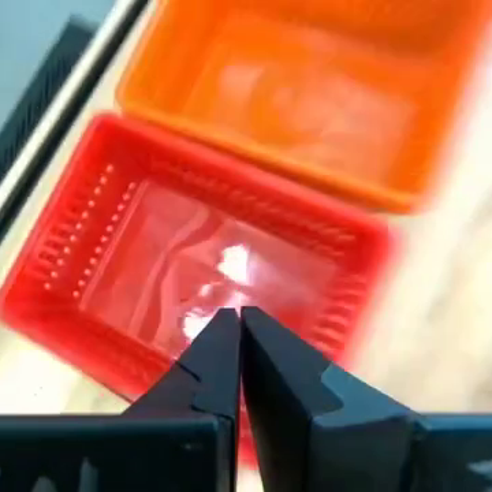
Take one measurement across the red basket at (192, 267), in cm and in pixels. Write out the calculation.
Real size ≈ 15.7 cm
Opposite edges: (38, 219), (345, 349)
Apparent size = √((345 − 38)² + (349 − 219)²) = 333 px
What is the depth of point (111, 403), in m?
0.305
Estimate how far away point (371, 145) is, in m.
0.254
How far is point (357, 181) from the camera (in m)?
0.191
